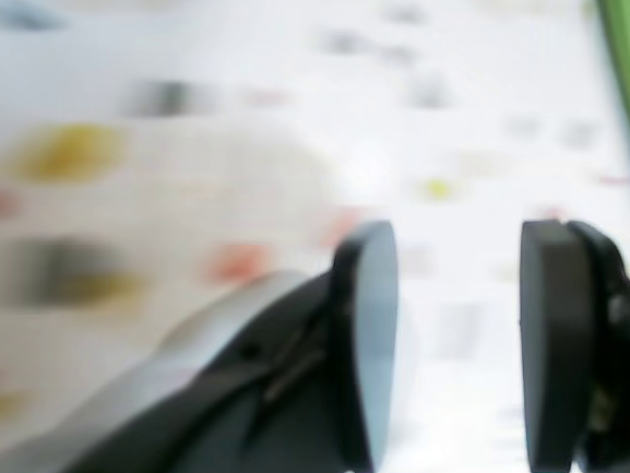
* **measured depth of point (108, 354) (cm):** 12.9
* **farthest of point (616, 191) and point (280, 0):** point (616, 191)
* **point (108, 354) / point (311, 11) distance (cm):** 8.7
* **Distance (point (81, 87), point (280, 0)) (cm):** 4.6
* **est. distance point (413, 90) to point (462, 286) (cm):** 5.1
